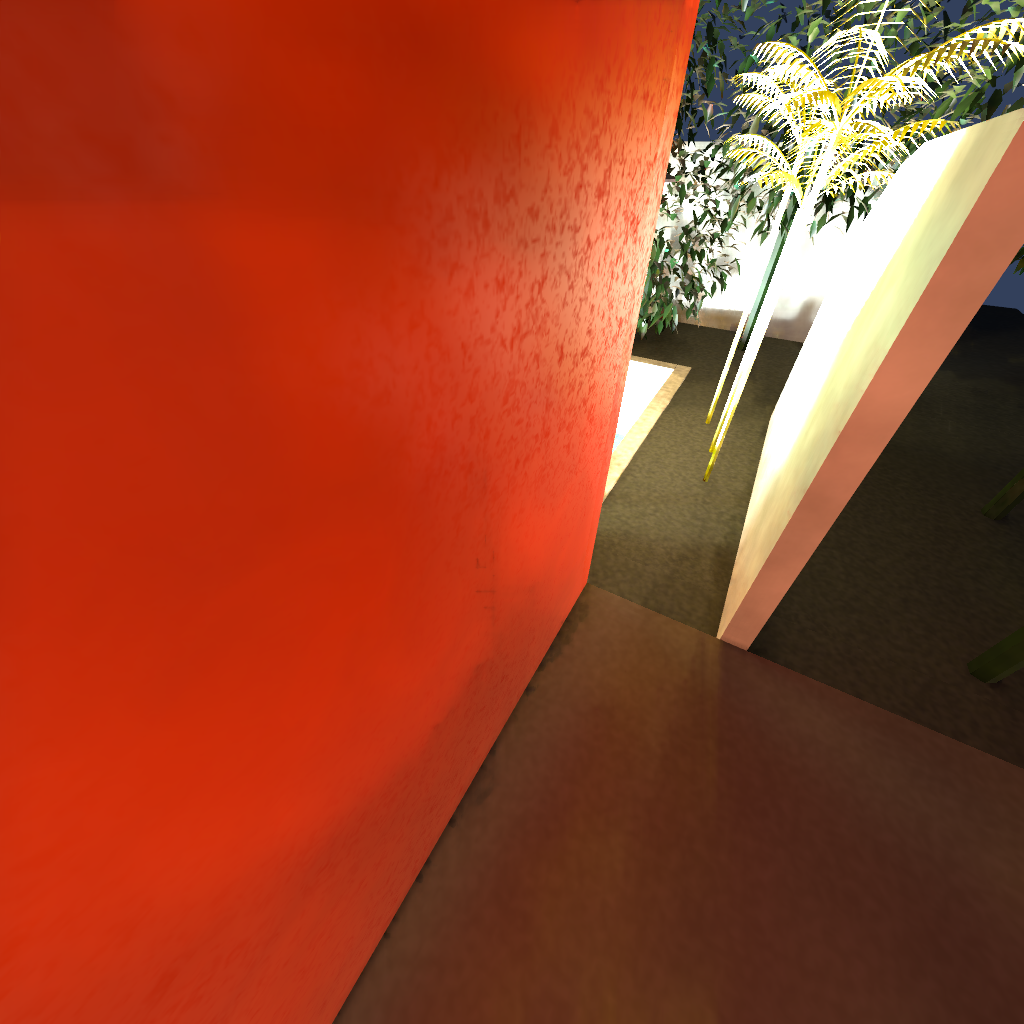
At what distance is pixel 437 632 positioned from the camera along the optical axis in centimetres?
110.1

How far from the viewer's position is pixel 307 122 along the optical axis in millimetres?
433

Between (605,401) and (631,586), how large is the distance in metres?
1.63

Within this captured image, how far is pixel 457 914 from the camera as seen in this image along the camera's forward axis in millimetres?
1609

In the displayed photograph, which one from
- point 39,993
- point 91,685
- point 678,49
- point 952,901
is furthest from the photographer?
point 952,901

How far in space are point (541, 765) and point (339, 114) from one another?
2.26m

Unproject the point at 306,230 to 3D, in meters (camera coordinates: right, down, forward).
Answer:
(-0.226, -0.310, 0.468)

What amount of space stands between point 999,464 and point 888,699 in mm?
3603

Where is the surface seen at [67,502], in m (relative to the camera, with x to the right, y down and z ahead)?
(-0.386, -0.008, 0.369)

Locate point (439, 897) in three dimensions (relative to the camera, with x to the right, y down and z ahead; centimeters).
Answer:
(-28.1, 149.3, 164.5)

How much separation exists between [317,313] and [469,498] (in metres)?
0.55

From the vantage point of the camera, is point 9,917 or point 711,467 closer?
point 9,917

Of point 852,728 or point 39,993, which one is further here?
point 852,728

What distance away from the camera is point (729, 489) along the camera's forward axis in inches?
151.29

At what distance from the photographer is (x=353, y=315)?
21.94 inches

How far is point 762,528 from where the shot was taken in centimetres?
253.3

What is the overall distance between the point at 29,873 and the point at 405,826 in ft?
3.77

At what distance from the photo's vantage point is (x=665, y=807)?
1879 millimetres

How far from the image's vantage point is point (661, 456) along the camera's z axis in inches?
167.05

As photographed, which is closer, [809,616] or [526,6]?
[526,6]

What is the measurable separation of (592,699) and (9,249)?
7.880 feet

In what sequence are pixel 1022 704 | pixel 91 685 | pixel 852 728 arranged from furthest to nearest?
pixel 1022 704 → pixel 852 728 → pixel 91 685

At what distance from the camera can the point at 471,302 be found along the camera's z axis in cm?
76.3
